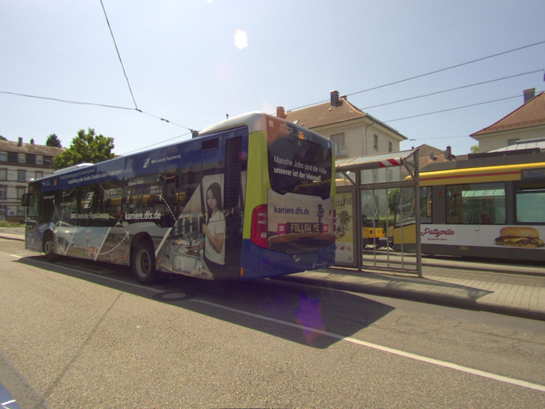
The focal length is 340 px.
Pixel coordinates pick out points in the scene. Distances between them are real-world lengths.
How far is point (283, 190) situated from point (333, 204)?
1516 mm

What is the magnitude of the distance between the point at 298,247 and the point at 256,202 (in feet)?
4.11

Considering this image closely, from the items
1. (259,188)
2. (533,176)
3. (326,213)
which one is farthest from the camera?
(533,176)

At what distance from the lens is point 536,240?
10.0 meters

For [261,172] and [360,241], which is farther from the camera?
[360,241]

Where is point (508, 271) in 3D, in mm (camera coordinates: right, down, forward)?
(6052, 1670, 9195)

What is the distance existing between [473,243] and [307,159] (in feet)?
24.9

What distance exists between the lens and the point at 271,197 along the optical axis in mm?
5379

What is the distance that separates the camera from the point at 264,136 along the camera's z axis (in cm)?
530

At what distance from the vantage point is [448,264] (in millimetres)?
10157

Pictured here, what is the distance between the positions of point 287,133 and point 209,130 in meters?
1.42

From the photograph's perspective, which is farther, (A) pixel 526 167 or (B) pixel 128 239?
(A) pixel 526 167

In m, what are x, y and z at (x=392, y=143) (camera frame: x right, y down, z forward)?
(12.90, -6.41, 37.55)

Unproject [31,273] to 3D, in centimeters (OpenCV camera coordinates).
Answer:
(-638, 177, 859)

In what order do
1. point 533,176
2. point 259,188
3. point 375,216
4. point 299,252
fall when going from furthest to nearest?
point 533,176
point 375,216
point 299,252
point 259,188

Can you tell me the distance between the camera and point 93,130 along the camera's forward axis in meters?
42.0

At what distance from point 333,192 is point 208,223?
2633 millimetres

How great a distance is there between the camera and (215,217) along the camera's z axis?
5.74 metres

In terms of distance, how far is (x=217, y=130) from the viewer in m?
5.96

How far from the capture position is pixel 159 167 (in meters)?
6.89

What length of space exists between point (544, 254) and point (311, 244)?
25.6 feet

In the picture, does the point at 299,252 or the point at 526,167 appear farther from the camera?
the point at 526,167

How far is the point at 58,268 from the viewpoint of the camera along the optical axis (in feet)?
30.6
